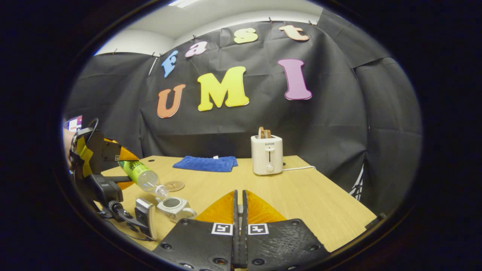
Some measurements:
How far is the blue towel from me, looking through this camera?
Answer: Around 61.1 cm
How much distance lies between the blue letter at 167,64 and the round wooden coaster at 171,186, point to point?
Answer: Around 128.9 cm
